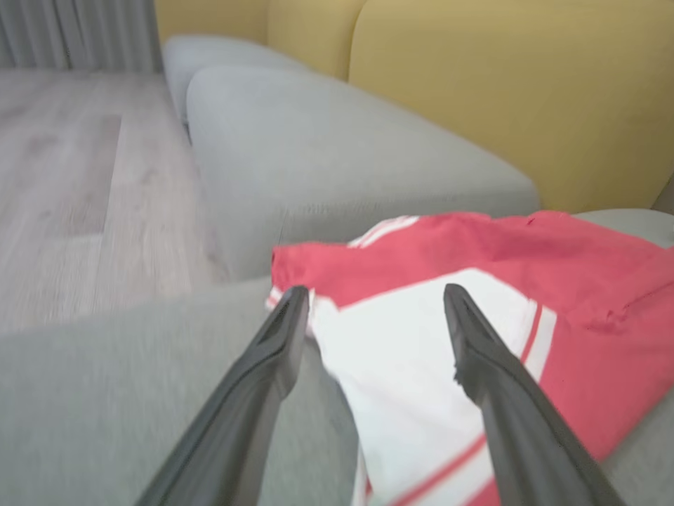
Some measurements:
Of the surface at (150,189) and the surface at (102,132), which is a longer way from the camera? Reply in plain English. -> My answer is the surface at (102,132).
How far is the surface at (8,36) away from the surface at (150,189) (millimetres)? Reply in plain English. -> 2428 mm
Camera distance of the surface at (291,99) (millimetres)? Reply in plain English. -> I'd estimate 810 mm.
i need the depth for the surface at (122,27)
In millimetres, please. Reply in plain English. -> The depth is 2672 mm.
